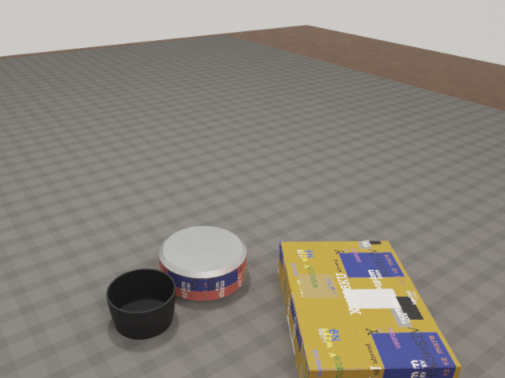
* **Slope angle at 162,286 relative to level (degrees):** 84°
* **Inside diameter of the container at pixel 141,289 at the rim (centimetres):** 5.5 cm
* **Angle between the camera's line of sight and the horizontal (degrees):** 28°
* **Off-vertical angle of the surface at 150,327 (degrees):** 7°
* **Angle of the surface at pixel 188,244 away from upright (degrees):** 90°
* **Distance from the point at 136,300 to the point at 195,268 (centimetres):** 6.4 cm
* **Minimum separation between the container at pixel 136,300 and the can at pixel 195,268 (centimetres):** 0.6 cm
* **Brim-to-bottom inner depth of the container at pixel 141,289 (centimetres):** 2.9 cm
